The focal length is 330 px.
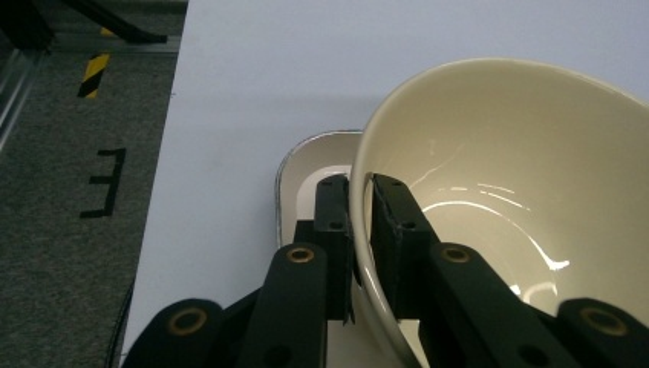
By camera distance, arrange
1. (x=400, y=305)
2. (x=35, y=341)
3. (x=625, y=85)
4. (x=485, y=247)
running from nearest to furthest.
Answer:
1. (x=400, y=305)
2. (x=485, y=247)
3. (x=625, y=85)
4. (x=35, y=341)

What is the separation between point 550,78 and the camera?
0.106m

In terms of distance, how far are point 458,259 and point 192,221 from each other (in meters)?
0.114

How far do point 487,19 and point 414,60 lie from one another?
8.4 centimetres

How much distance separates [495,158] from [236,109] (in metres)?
0.128

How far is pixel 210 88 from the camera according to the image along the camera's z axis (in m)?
0.184

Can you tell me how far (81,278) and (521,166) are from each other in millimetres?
865

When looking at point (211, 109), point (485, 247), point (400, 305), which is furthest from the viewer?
point (211, 109)

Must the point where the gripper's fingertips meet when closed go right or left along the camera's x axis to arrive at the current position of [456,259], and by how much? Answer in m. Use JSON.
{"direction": "right", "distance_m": 0.017}

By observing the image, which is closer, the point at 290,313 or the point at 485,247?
the point at 290,313

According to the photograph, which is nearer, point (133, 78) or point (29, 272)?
point (29, 272)

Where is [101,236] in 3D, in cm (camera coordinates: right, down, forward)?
(-51.5, 12.2, 76.0)

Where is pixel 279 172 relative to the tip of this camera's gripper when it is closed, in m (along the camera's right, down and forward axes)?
(-0.029, -0.012, 0.024)

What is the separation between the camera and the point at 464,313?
5.4cm

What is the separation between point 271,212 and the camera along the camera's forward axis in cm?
15.0

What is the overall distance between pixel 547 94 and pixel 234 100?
5.64 inches

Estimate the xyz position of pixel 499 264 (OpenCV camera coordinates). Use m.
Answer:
(0.070, 0.032, 0.133)

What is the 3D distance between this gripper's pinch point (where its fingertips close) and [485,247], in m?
0.064

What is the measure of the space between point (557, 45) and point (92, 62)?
3.985 feet

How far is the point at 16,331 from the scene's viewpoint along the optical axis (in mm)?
655

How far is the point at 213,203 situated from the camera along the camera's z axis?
0.149 metres

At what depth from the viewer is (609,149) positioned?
11.1 cm

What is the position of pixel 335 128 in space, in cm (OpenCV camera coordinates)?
(0.6, -3.0, 17.7)

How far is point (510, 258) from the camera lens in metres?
0.134

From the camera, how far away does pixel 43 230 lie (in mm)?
755

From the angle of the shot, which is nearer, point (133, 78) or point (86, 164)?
point (86, 164)

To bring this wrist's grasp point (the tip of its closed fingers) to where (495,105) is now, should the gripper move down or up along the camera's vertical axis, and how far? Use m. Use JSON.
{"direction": "up", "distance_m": 0.036}
